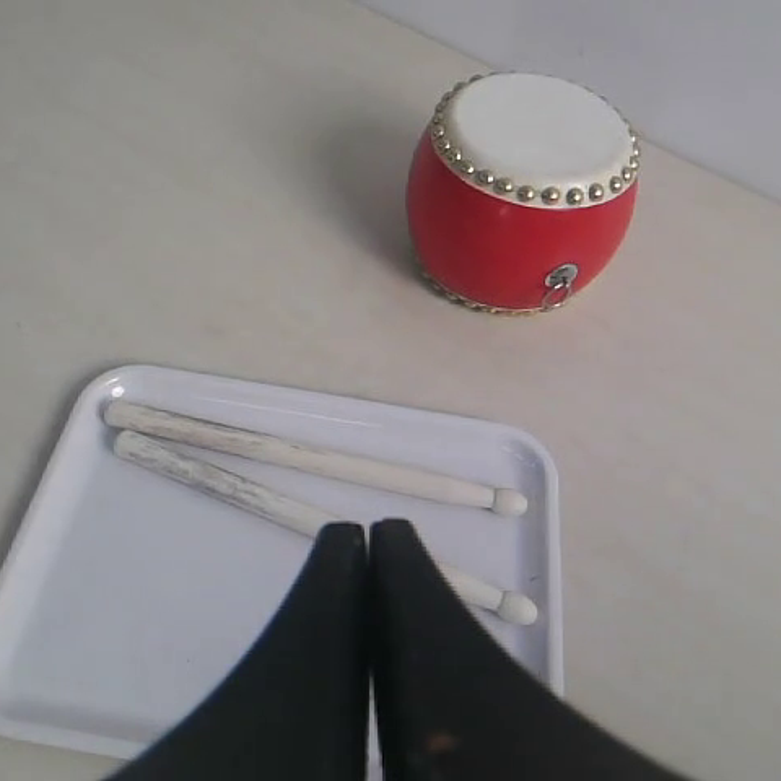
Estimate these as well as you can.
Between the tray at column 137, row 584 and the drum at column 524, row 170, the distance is 29 centimetres.
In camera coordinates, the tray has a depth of 38 centimetres.
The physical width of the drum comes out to 13 centimetres.
